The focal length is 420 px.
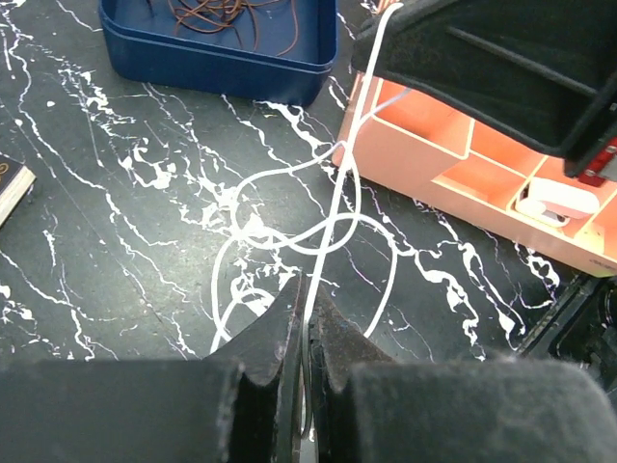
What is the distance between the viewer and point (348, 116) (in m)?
0.388

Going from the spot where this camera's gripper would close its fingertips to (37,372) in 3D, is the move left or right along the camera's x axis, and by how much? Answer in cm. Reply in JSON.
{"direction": "left", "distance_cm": 2.0}

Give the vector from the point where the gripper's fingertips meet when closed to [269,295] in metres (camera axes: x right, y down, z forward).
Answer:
(-0.030, 0.033, 0.191)

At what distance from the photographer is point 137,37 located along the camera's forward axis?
0.996ft

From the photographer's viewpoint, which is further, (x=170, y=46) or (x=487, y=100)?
(x=170, y=46)

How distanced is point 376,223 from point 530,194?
144 mm

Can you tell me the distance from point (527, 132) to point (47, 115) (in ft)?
1.110

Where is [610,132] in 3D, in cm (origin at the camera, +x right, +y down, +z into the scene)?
(8.5, -2.8, 11.5)

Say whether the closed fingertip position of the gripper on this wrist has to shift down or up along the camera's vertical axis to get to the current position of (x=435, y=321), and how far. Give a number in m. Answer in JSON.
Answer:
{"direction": "down", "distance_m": 0.063}

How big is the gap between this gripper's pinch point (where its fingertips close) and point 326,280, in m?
0.209

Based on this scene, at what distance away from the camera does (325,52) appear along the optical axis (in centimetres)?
37.4

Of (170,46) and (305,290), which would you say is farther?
(170,46)

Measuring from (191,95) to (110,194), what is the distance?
0.111 metres

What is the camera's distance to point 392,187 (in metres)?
0.395

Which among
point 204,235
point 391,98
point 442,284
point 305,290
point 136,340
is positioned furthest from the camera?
point 442,284

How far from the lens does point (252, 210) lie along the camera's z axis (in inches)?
13.89

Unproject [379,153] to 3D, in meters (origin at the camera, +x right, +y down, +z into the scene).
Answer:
(0.059, -0.064, 0.345)

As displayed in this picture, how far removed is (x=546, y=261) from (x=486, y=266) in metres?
0.077

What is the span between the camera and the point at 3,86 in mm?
320

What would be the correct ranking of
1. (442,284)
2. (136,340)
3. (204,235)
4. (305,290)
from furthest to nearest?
(442,284)
(204,235)
(136,340)
(305,290)

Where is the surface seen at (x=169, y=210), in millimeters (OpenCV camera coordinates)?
(-111, -16, 333)

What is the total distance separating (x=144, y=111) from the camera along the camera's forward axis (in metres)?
0.347

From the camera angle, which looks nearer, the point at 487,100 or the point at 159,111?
the point at 487,100

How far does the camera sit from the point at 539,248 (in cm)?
42.1

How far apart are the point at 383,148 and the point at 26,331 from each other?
29.3cm

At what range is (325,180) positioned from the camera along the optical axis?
14.95 inches

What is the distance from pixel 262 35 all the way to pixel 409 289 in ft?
0.901
